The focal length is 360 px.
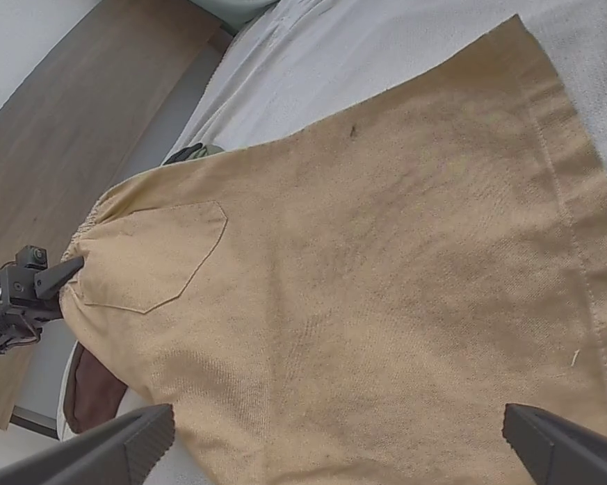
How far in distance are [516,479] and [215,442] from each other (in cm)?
15.8

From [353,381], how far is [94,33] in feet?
4.302

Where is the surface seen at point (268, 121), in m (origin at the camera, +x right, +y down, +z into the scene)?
(-0.048, -0.161, 0.465)

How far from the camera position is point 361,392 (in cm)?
15.3

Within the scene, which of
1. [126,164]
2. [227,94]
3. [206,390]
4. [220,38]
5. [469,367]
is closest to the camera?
[469,367]

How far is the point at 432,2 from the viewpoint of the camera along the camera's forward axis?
0.941ft

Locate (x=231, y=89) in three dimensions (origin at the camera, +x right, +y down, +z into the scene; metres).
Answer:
(-0.163, -0.337, 0.756)

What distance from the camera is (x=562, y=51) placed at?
152mm

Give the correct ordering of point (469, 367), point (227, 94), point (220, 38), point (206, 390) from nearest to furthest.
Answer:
point (469, 367) < point (206, 390) < point (227, 94) < point (220, 38)

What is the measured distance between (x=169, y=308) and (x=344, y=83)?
0.866 ft

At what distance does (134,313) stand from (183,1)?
137.0cm

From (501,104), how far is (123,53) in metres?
1.238

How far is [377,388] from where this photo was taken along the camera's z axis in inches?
5.89

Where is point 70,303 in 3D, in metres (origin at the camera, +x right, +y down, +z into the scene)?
(-0.226, 0.060, 0.316)

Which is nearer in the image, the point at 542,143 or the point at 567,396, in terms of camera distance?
the point at 567,396

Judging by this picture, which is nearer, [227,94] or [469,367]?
[469,367]

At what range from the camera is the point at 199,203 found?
0.320m

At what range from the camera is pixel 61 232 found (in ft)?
2.828

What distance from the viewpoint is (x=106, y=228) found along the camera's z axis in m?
0.343

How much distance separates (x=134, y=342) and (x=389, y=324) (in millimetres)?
188

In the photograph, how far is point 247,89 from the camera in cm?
62.2

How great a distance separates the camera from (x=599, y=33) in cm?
13.6

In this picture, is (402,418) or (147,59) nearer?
(402,418)
